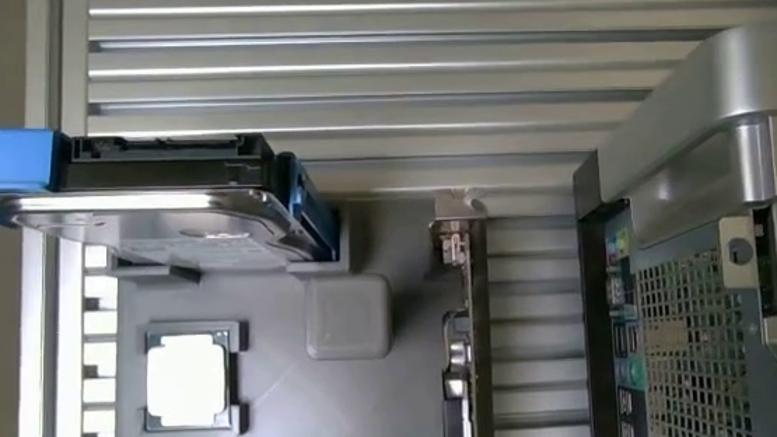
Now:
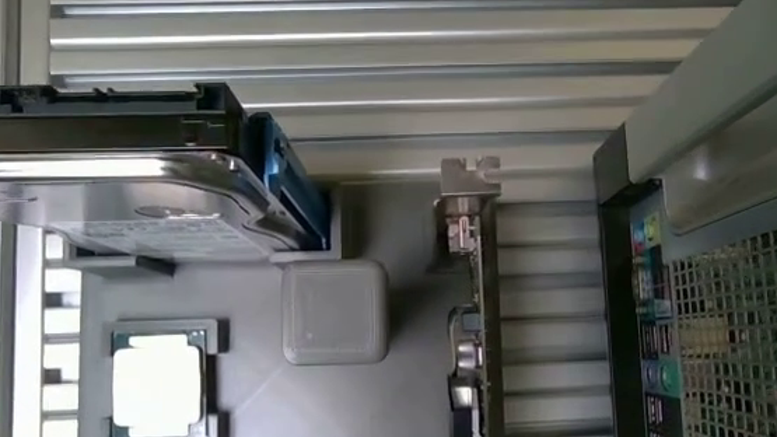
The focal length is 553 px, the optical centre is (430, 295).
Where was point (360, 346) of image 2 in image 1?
[366, 345]
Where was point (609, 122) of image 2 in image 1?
[589, 144]
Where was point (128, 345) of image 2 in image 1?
[160, 344]
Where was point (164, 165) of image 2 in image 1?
[210, 199]
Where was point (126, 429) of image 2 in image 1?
[159, 418]
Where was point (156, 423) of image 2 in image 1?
[185, 413]
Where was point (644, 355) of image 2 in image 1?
[617, 353]
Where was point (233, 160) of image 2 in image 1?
[265, 194]
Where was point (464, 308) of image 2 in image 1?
[456, 312]
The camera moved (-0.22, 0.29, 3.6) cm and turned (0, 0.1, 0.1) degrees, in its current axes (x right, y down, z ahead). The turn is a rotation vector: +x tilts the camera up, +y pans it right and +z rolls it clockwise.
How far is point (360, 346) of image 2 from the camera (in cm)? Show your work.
Match in image 1: (366, 345)
Lens distortion: small
Corrected for the turn = (366, 345) rotated by (0, -0.1, -0.1) degrees = (365, 345)
Disparity in x = 365 - 360 = 5 px, too small to triangulate
Depth by eye ≈ 14.8 cm
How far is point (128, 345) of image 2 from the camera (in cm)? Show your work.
Match in image 1: (160, 344)
Lens distortion: small
Corrected for the turn = (160, 344) rotated by (0, -0.1, -0.1) degrees = (159, 345)
Disparity in x = 159 - 128 = 31 px
Pixels from centre = 159 - 430 = -271 px
Depth = (focal length × move right - pixels from centre × move ahead) / disparity = (553 × (-0.22) - (-271) × 3.6) / 31 = (-121.66 - (-975.6)) / 31 = 853.94 / 31 = 27.5 cm
